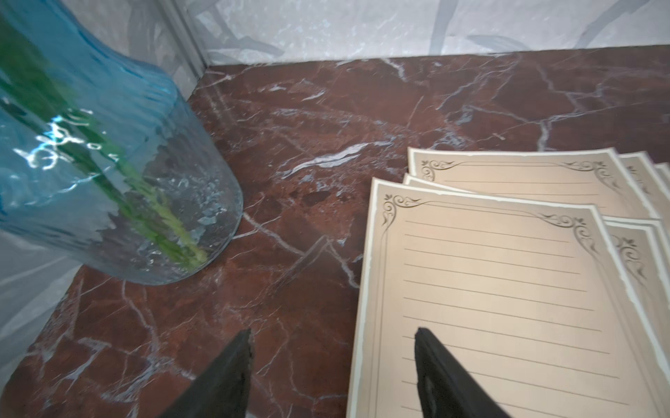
Q1. Are the jaws nearer the paper seen at (585, 176) or the vase?
A1. the vase

